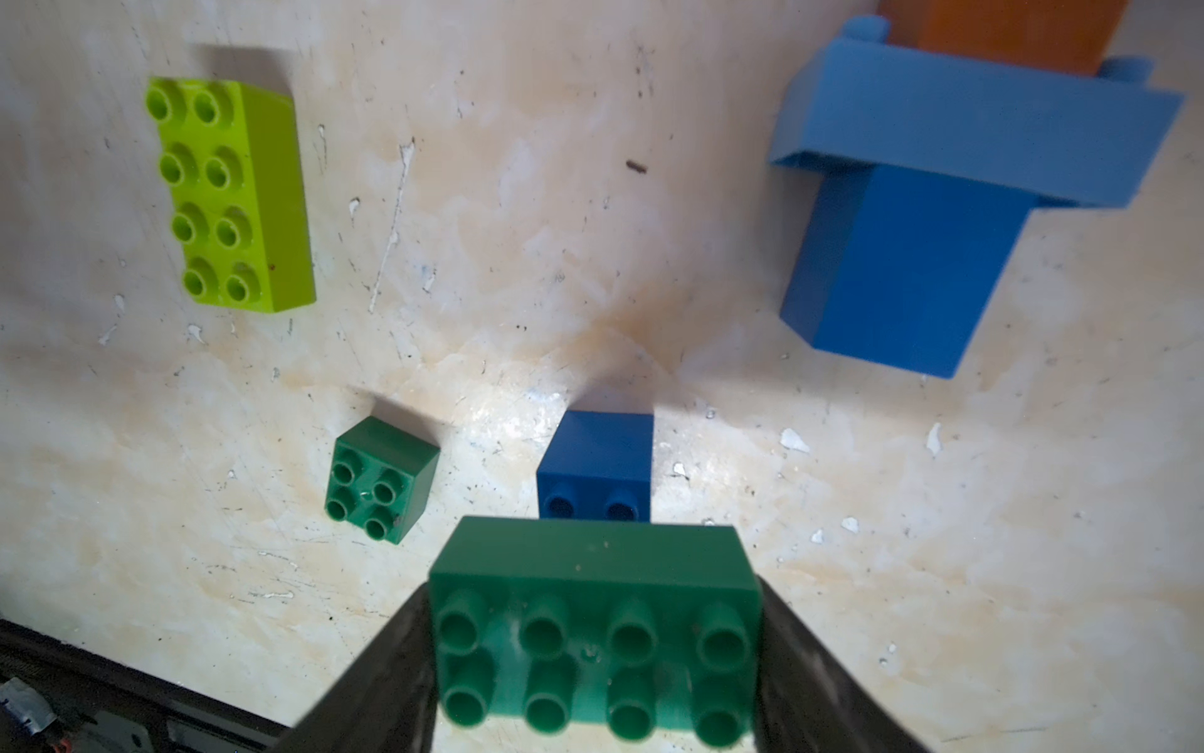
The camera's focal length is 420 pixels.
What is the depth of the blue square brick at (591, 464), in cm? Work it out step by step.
Physical size ≈ 3.1 cm
Opposite edges: (539, 463), (651, 467)
Apparent size = √((651 − 539)² + (467 − 463)²) = 112 px
Depth = focal length × physical size / apparent size = 420 × 3.1 / 112 = 11.6 cm
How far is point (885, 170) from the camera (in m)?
0.088
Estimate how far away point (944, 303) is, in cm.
9.3
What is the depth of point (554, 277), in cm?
13.9
